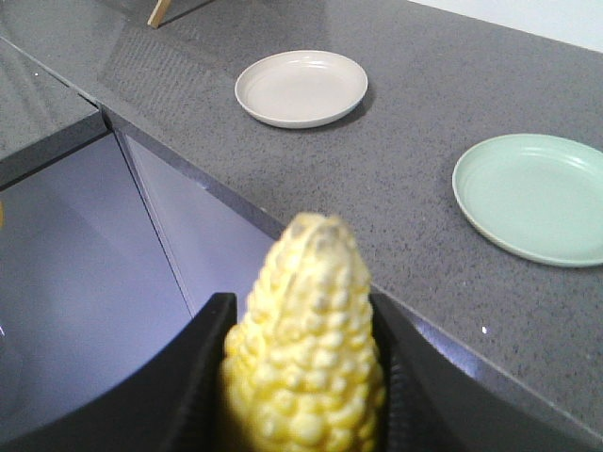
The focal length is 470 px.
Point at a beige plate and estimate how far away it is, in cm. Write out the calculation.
Location: (301, 88)
Endpoints: (234, 89), (367, 89)
Size in pixels = 367 − 234 = 133 px
Physical size ≈ 19.6 cm
Depth = focal length × physical size ÷ size in pixels = 470 × 19.6 ÷ 133 = 69.3 cm
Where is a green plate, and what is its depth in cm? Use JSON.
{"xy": [537, 199], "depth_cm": 52.0}
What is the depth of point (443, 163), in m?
0.580
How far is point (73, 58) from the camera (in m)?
0.847
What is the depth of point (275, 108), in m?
0.678
